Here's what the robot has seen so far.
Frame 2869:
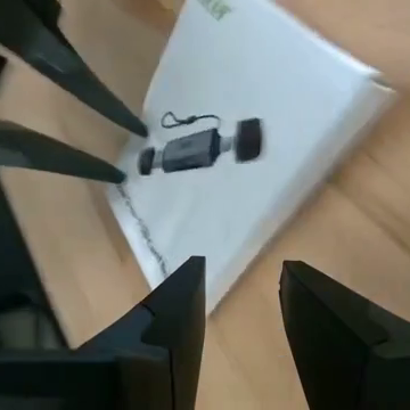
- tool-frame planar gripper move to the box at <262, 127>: Right by 8 mm; up by 35 mm.
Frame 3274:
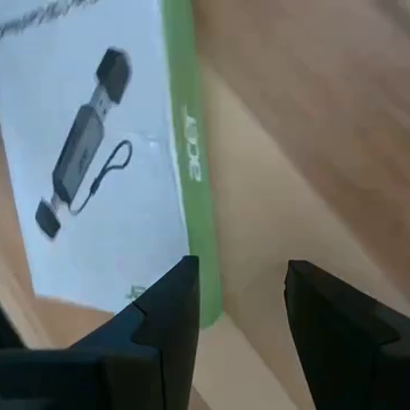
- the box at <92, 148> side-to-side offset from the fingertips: Left by 52 mm.
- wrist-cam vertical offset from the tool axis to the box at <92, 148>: Up by 29 mm.
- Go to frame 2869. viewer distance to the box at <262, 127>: 136 mm.
